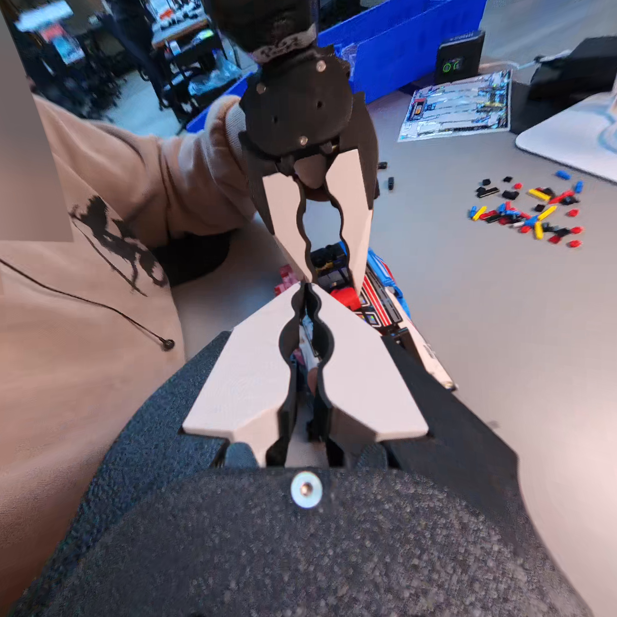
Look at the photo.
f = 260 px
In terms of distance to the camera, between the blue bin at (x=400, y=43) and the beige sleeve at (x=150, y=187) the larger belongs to the blue bin.
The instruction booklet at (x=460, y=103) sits 18 inches from the camera.
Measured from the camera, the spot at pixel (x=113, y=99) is 178 inches away.
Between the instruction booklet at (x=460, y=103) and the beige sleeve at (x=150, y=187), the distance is 21 inches.
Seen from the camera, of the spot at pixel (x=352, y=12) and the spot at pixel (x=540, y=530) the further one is the spot at pixel (x=352, y=12).
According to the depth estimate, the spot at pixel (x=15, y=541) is 6 inches from the camera.
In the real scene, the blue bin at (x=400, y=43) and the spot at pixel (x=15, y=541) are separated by 32 inches, point to point.
